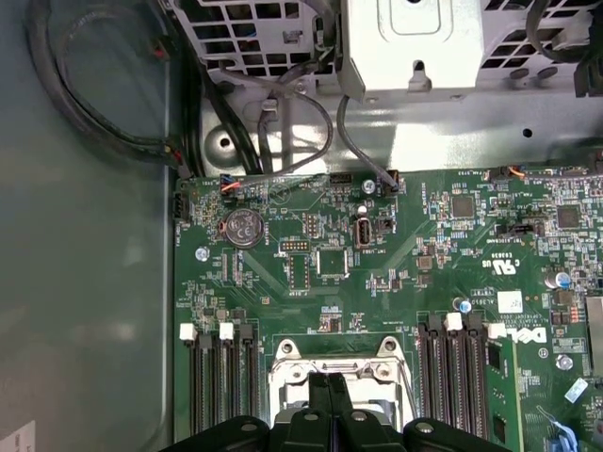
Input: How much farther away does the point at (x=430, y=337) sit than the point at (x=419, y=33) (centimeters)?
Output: 5.9 centimeters
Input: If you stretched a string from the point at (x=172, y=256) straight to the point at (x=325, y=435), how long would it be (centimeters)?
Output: 14.6 centimeters
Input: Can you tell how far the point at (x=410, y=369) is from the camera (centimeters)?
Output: 19.9 centimeters
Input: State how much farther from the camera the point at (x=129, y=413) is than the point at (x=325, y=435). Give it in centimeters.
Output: 6.7 centimeters
